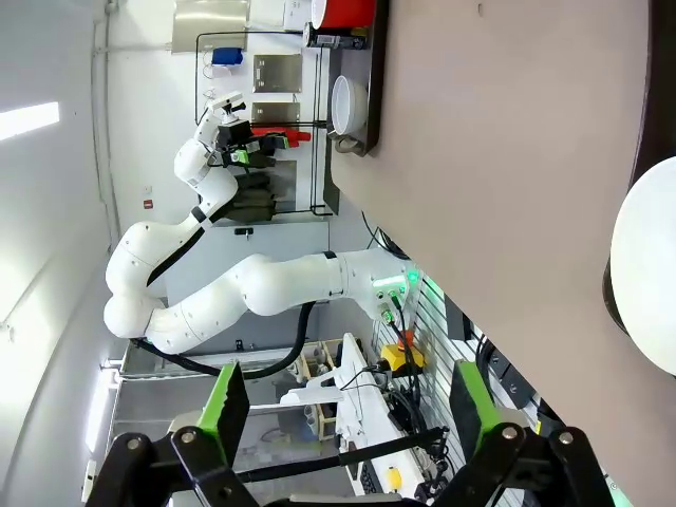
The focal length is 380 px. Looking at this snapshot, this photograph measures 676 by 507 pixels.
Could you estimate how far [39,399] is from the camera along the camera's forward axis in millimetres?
1956

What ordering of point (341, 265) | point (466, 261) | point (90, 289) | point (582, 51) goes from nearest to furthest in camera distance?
point (582, 51)
point (466, 261)
point (341, 265)
point (90, 289)

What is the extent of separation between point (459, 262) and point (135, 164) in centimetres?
381.4

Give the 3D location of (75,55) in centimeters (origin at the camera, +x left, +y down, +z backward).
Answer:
(221.7, -171.3, -228.5)

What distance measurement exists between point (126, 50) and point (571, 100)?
12.906ft

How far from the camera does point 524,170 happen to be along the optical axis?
1.070 ft

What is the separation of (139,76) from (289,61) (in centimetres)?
147.8

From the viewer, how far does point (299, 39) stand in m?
3.27

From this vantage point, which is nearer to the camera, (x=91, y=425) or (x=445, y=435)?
(x=445, y=435)

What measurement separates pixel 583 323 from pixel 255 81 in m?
3.72

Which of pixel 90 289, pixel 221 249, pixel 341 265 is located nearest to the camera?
pixel 341 265

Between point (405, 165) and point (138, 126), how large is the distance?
3.59 m

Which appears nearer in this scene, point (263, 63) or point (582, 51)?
point (582, 51)

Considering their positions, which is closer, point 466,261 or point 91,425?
point 466,261

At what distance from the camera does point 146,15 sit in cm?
275.4

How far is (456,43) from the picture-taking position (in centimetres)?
39.7

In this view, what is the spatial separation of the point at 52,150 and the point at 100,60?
1.16 meters

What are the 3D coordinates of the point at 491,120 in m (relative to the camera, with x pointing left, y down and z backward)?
(-0.155, -0.148, -0.362)

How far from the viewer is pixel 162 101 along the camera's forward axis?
319.6 centimetres

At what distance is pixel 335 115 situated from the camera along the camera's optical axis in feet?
2.33

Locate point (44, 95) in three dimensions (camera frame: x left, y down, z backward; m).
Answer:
(2.170, -1.212, -1.988)

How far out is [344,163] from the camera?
2.888 ft

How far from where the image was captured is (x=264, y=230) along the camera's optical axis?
417.8cm
